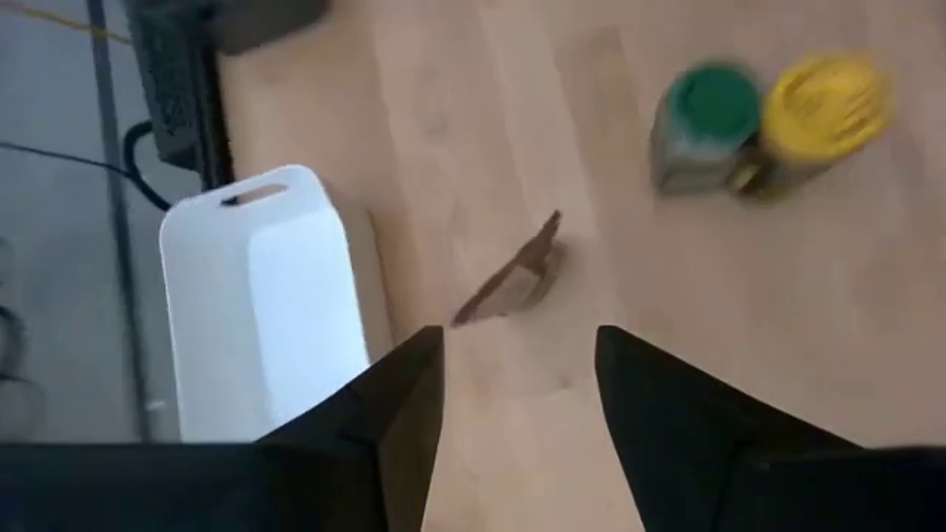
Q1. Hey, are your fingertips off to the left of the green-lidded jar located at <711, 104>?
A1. Yes.

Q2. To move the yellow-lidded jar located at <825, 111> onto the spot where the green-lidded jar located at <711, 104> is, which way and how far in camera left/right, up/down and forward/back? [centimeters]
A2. 4.7 centimeters to the left, 0.8 centimeters up, 1.3 centimeters forward.

